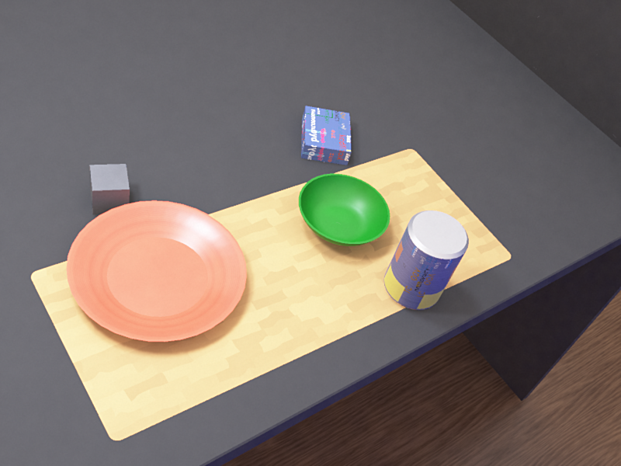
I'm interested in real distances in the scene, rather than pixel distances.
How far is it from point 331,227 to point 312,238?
32 millimetres

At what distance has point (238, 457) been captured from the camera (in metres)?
1.426

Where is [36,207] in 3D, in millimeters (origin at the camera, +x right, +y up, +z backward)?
(-333, 31, -905)

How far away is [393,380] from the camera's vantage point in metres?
1.611

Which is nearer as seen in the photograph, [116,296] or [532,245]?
[116,296]

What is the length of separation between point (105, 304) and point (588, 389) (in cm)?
126.5

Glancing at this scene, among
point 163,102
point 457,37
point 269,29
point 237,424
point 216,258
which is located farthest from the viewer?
point 457,37

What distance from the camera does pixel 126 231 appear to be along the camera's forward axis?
89.8cm

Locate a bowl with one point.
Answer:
(343, 210)

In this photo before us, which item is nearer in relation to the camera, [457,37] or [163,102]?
[163,102]

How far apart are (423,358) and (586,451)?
0.394 metres

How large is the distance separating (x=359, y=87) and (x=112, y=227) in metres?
0.494

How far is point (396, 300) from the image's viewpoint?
91.7cm

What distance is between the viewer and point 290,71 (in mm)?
1186

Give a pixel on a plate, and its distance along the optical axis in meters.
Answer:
[156,271], 0.875 meters

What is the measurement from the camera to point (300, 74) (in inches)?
46.68

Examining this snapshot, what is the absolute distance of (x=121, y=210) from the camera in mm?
903

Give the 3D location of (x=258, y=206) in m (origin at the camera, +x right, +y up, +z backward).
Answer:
(-0.068, 0.034, -0.981)

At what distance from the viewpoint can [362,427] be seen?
1.523 metres
